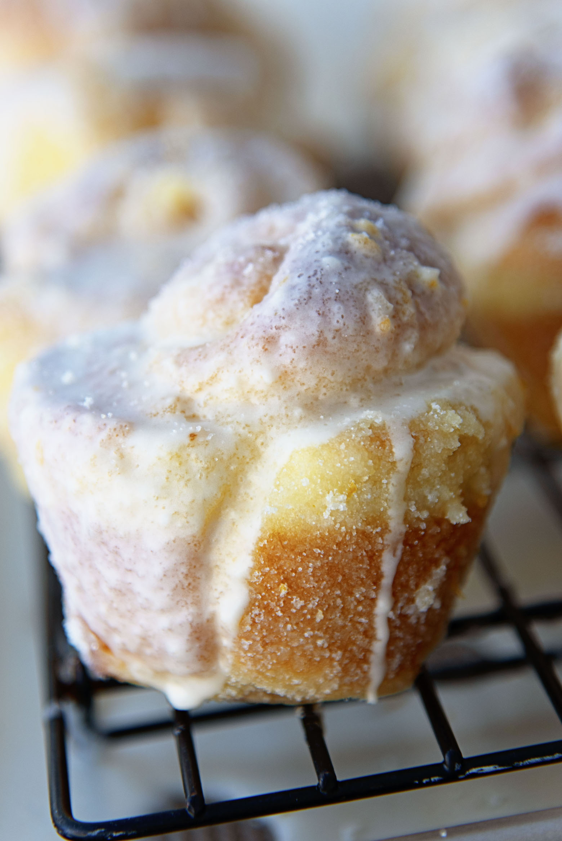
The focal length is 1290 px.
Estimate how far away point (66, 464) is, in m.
0.175
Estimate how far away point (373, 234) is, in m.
0.182
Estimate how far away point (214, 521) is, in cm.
17.3
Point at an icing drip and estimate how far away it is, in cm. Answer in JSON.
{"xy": [389, 549], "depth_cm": 17.5}
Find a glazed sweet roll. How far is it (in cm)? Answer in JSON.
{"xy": [272, 460], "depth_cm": 17.2}
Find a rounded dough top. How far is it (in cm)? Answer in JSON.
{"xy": [305, 303], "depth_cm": 17.2}
